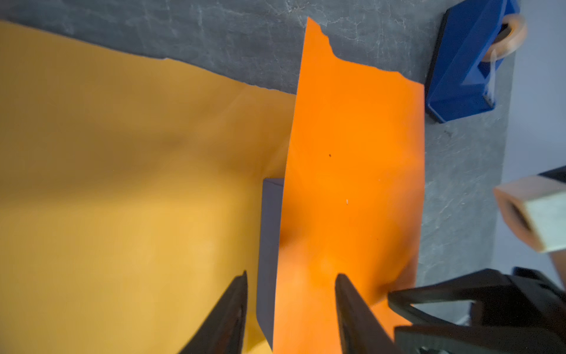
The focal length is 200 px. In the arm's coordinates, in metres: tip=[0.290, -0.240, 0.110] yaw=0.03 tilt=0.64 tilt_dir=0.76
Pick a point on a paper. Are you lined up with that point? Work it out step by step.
Paper: at (354, 188)
Where the gripper would land if lowered straight down: (232, 230)
Offset right in the image ≈ 0.069 m
Offset up in the image ≈ 0.038 m
Image right, in the arm's axes = (cos(yaw), sin(yaw)) = (cos(0.03), sin(0.03)) = (1.000, 0.030)
Image up, in the arm's axes = (-sin(yaw), cos(yaw)) = (-0.030, 1.000)
Move = offset right · image right + offset up · image up = 0.069 · (1.000, 0.030) + 0.038 · (-0.030, 1.000) = (0.068, 0.040) m
Target = tip + move = (0.290, -0.240) + (0.068, 0.040) = (0.358, -0.200) m
Distance to move = √(0.068² + 0.040²) = 0.079 m
Lined up (within 0.02 m)? 0.079 ≥ 0.02, so no
